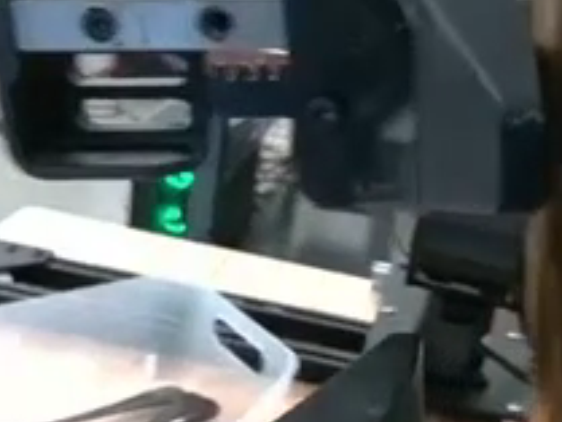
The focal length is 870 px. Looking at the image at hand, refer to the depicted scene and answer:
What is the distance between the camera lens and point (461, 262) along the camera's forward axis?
584 mm

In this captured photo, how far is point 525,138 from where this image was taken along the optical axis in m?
0.08

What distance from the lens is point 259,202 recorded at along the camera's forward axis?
8.154 ft

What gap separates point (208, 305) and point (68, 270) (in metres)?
0.18

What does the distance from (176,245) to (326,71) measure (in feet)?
2.28

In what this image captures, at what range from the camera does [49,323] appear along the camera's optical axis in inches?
23.35

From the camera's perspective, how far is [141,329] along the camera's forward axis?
0.62m

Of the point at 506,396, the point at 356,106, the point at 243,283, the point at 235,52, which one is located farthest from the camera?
the point at 243,283

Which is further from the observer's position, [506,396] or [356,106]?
[506,396]

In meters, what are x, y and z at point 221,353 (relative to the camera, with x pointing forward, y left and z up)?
(0.602, 0.036, -0.095)

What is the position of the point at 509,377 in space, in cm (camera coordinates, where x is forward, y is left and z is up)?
(62.9, -16.9, -12.4)

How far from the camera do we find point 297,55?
0.14 meters

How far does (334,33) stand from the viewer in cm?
13.5

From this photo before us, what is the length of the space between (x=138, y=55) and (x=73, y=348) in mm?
463

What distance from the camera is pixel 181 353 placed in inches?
24.65

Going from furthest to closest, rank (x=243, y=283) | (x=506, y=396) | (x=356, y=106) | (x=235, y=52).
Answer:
(x=243, y=283)
(x=506, y=396)
(x=235, y=52)
(x=356, y=106)

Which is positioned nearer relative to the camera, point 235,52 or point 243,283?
point 235,52

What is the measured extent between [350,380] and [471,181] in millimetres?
24

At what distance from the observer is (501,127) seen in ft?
0.26

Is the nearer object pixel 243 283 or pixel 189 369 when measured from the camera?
pixel 189 369

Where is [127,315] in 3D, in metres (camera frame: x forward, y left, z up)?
(0.611, 0.097, -0.069)

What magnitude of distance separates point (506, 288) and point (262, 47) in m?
0.47

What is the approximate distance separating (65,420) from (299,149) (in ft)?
1.55
